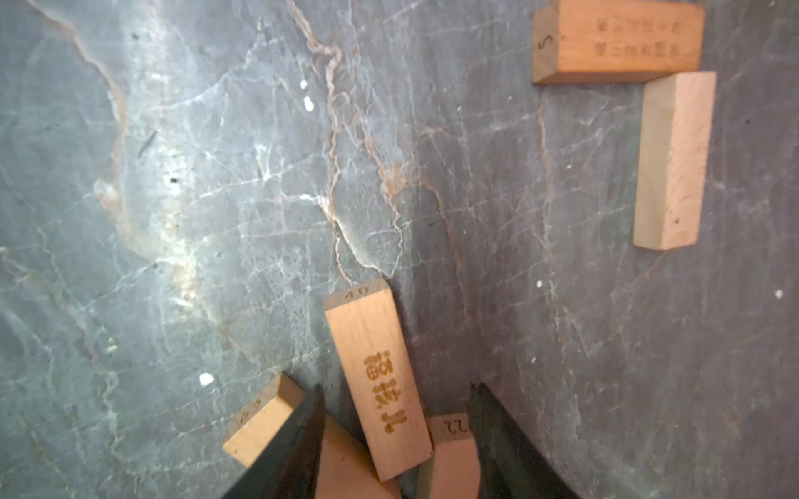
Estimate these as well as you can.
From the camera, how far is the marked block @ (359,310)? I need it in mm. 104 mm
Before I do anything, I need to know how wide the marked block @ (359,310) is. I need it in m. 0.024 m
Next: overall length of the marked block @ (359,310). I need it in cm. 7.4 cm
